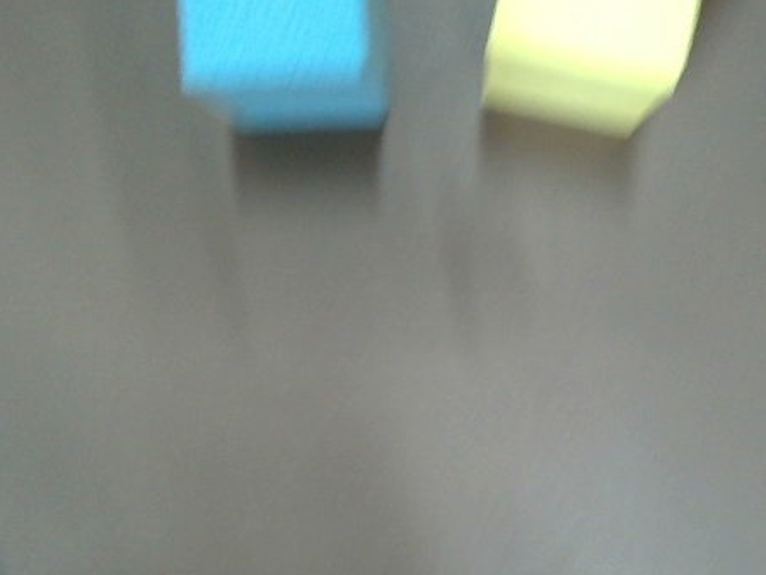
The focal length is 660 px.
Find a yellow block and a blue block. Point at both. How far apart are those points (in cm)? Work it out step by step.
Yellow block: at (591, 33), depth ≈ 20.9 cm
Blue block: at (284, 38), depth ≈ 21.0 cm
Gap across the image ≈ 9.8 cm
Depth gap = 21.0 - 20.9 = 0.1 cm
Distance = √(gap across the image² + depth gap²) = √(9.8² + 0.1²) = 9.8 cm
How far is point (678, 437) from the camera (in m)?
0.285
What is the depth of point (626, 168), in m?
0.271
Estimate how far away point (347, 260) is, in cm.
28.0
